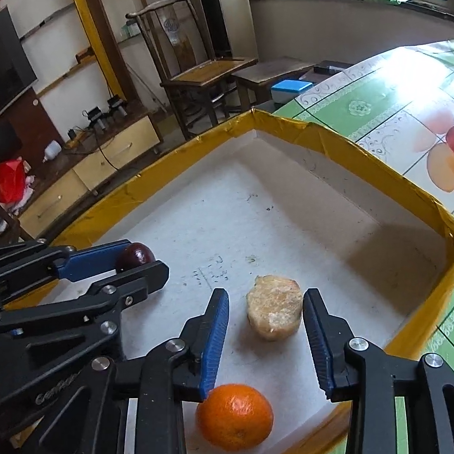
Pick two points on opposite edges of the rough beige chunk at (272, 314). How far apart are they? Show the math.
Real size ≈ 3.1 cm
Endpoints: (271, 341), (276, 275)
Size in the image = √((276 - 271)² + (341 - 275)²) = 66 px
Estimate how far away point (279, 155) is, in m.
0.19
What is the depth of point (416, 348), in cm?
8.0
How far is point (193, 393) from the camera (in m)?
0.06
